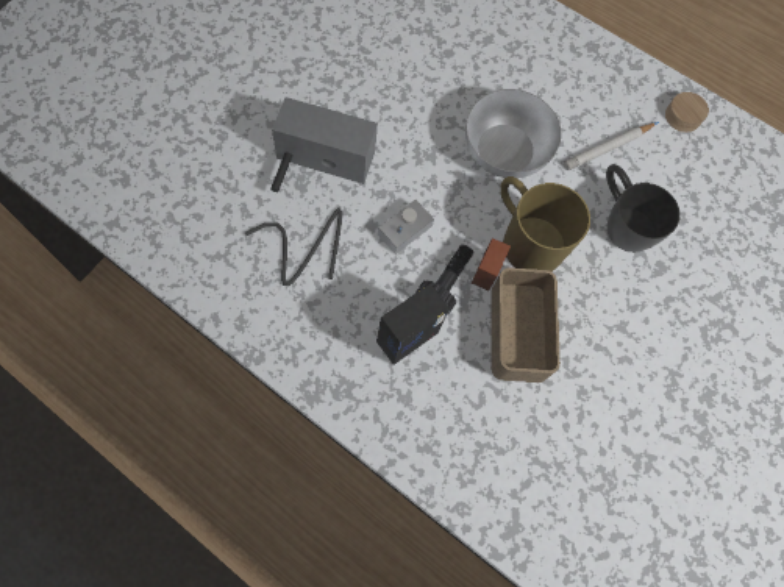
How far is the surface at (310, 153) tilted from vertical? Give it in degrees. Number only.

0

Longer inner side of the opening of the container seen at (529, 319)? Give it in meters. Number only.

0.115

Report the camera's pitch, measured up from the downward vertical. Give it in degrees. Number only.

18

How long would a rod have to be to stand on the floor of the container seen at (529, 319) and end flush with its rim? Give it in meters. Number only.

0.052

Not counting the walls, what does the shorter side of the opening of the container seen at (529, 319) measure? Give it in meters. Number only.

0.060

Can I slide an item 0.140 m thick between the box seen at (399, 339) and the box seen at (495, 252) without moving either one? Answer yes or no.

No.

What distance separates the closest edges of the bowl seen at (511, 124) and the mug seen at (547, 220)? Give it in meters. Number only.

0.012

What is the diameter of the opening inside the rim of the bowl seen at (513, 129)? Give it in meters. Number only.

0.117

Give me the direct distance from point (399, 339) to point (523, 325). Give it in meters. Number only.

0.196

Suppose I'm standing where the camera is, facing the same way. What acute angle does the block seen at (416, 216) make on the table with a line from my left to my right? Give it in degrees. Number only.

40

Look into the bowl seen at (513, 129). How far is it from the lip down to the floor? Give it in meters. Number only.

0.051

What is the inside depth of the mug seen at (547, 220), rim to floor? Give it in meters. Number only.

0.093

